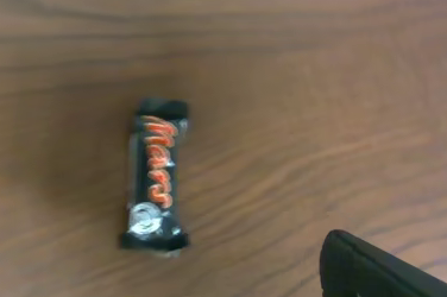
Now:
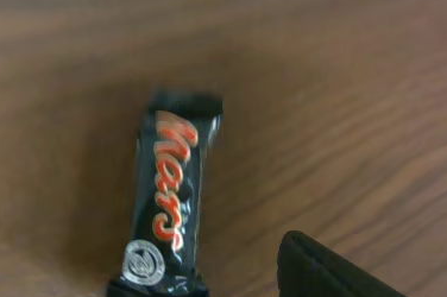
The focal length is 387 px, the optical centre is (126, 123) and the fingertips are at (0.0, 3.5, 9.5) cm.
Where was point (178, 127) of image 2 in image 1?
[161, 126]
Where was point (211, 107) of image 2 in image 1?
[181, 111]
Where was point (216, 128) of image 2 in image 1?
[186, 126]
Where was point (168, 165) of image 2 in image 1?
[156, 152]
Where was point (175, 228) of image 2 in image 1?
[163, 193]
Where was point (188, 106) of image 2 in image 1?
[166, 111]
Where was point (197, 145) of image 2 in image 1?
[175, 141]
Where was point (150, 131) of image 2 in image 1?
[140, 128]
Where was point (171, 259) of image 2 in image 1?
[163, 214]
